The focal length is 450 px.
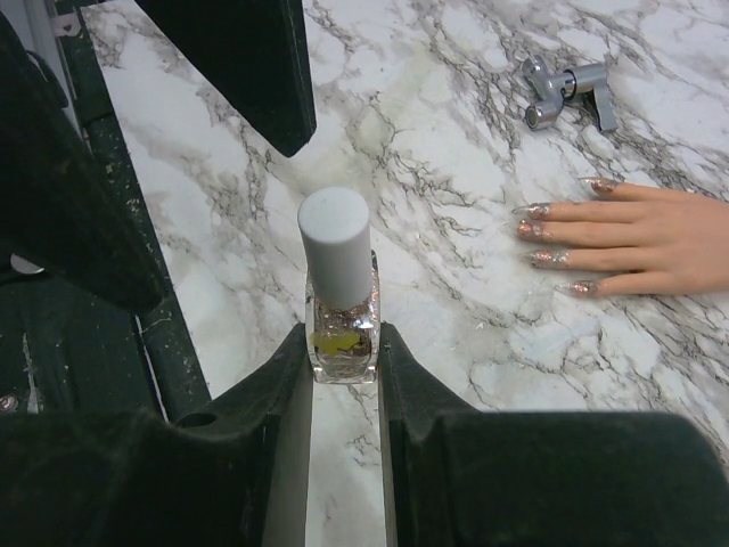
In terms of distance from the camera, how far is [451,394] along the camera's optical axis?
0.089m

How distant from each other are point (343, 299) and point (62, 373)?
0.811 feet

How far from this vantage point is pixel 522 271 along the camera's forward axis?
12.56 inches

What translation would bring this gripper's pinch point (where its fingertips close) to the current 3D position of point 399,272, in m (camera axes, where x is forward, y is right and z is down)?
(0.166, 0.028, -0.022)

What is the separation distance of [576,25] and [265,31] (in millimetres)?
490

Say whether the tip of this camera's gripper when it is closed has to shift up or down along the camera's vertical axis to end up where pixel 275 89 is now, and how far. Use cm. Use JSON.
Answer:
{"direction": "up", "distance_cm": 6.9}

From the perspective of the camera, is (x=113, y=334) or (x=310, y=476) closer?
(x=310, y=476)

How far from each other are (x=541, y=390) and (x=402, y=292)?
108mm

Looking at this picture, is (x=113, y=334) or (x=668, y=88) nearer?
(x=113, y=334)

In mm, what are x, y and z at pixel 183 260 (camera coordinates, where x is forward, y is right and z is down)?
(314, -129, -11)

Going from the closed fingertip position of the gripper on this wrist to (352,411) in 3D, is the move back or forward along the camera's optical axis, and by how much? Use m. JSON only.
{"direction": "forward", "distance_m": 0.118}

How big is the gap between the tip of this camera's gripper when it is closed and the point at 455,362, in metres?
0.152

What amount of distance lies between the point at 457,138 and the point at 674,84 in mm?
238

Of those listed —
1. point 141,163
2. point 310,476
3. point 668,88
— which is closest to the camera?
point 310,476

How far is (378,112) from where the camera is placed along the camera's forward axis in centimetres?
39.5

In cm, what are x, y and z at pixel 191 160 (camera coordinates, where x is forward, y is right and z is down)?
(36.0, -14.2, -9.4)

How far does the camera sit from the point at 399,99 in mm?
404

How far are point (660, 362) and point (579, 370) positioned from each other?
0.056m

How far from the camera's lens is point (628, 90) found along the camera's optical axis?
42.4 cm

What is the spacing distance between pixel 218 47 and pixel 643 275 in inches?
11.82

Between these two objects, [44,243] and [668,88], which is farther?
[668,88]

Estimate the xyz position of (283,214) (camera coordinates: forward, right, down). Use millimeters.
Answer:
(337, -63, -46)

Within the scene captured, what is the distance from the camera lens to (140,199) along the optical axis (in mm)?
346

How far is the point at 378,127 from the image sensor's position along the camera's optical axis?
0.386 m

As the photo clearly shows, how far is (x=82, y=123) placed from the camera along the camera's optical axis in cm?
38.1

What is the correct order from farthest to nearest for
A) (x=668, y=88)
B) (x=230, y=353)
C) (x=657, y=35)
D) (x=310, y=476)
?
(x=657, y=35) → (x=668, y=88) → (x=230, y=353) → (x=310, y=476)

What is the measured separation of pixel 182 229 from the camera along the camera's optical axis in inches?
12.88
